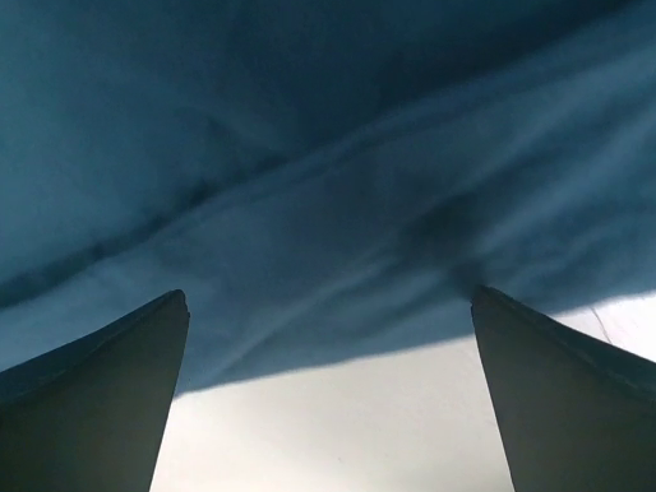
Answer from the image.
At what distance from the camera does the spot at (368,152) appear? 5.5 inches
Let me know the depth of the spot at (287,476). 12.6 inches
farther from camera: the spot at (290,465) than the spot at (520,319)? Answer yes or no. Yes
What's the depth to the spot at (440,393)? 9.4 inches
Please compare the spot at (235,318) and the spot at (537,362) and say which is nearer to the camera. The spot at (537,362)
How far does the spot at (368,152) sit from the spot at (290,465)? 9.4 inches
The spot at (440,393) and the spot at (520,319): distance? 5.4 inches
